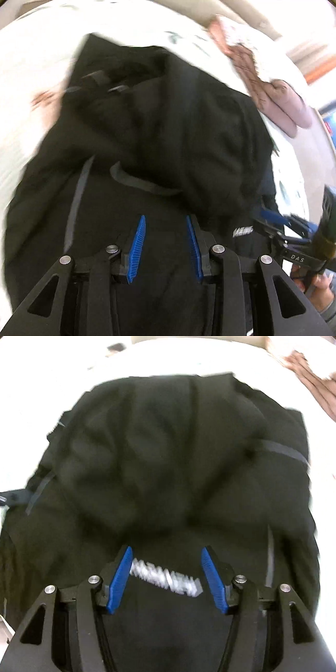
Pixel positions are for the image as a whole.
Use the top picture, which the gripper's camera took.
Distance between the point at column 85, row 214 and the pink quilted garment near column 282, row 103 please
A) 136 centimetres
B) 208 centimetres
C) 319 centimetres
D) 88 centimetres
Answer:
D
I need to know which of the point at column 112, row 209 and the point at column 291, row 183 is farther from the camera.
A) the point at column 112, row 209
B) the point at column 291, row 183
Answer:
B
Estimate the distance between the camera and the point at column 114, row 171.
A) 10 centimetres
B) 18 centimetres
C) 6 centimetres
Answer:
B
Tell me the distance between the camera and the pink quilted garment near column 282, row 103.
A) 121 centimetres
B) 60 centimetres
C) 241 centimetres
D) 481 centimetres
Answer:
B
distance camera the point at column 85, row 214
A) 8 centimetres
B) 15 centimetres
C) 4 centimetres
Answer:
B
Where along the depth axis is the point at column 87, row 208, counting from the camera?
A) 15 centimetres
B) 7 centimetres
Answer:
A
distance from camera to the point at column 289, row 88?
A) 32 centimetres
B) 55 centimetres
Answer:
B
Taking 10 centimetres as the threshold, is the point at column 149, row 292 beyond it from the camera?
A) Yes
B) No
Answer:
A
